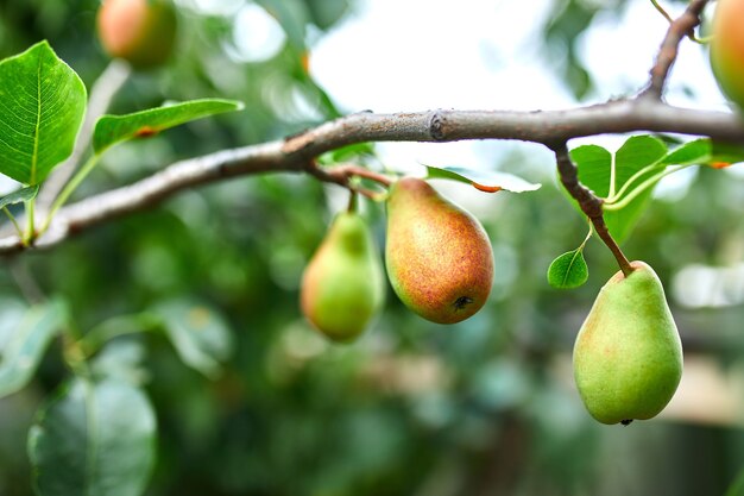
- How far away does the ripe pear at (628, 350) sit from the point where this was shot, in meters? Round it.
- Looks like 0.54 m.
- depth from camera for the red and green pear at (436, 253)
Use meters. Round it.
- I'd say 0.58 m.
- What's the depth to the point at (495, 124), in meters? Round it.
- The point at (495, 124) sits about 0.50 m away.
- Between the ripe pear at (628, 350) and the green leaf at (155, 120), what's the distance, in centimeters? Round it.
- About 29 cm.
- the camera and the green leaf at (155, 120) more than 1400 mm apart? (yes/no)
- no
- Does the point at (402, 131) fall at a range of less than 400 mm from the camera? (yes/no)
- no
